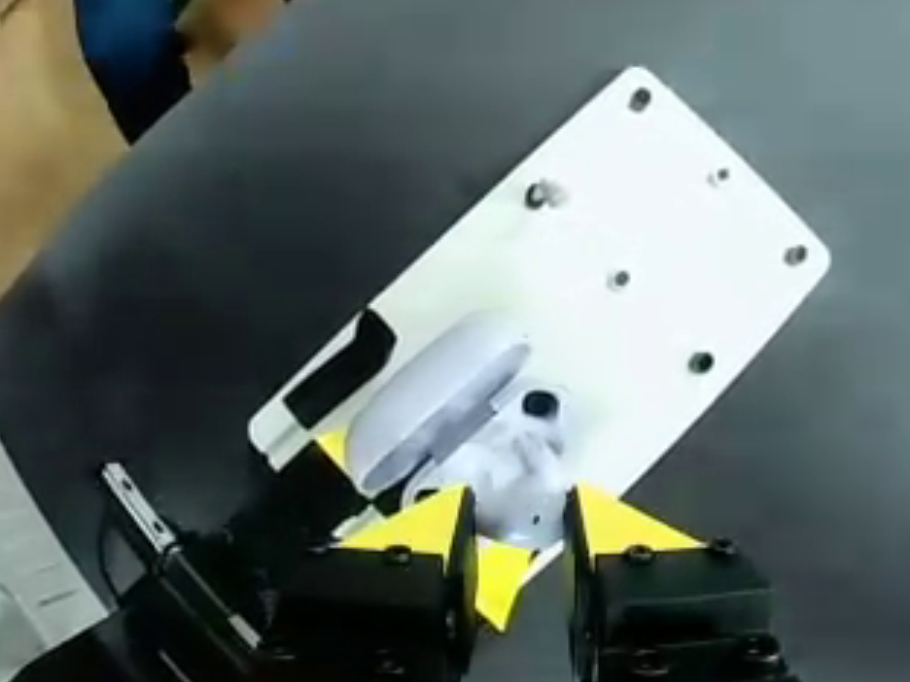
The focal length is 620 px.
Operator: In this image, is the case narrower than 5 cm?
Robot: yes
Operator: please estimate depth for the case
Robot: 12.8 cm
